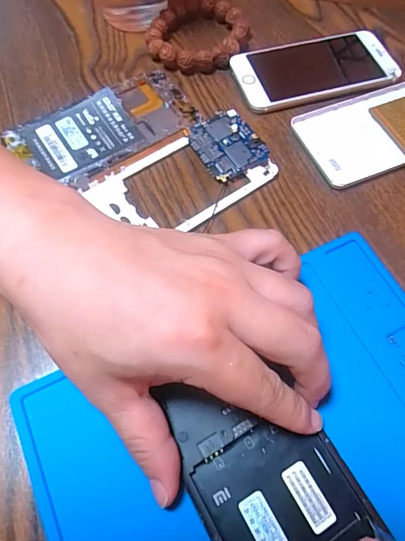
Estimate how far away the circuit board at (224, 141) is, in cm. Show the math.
Opposite edges: (207, 118), (246, 172)
Physical span: about 4.9 cm
Span in the image = sqrt((246 - 207)^2 + (172 - 118)^2) = 67 px
Focal length: about 410 px
Depth = focal length * physical span / span in the image = 410 * 4.9 / 67 = 30.0 cm
